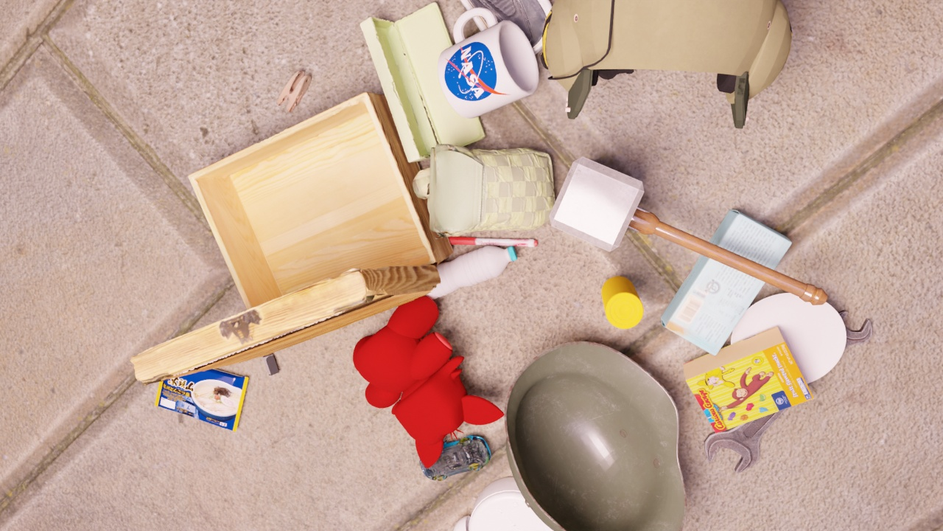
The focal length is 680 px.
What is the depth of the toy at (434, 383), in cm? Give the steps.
Endpoints: (360, 339), (436, 462)
Physical span ≈ 19.4 cm
Span in pixels = sqrt((436 - 360)^2 + (462 - 339)^2) = 145 px
Distance = focal length * physical span / span in pixels = 680 * 19.4 / 145 = 91.0 cm
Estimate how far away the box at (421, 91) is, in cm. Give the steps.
Endpoints: (373, 17), (424, 159)
Physical span ≈ 19.3 cm
Span in pixels = sqrt((424 - 373)^2 + (159 - 17)^2) = 151 px
Distance = focal length * physical span / span in pixels = 680 * 19.3 / 151 = 86.9 cm
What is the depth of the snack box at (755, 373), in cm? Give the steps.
Endpoints: (696, 401), (795, 361)
Physical span ≈ 13.6 cm
Span in pixels = sqrt((795 - 696)^2 + (401 - 361)^2) = 107 px
Distance = focal length * physical span / span in pixels = 680 * 13.6 / 107 = 86.4 cm
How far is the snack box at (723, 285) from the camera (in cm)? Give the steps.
Endpoints: (762, 223), (685, 339)
Physical span ≈ 17.7 cm
Span in pixels = sqrt((762 - 685)^2 + (339 - 223)^2) = 139 px
Distance = focal length * physical span / span in pixels = 680 * 17.7 / 139 = 86.6 cm
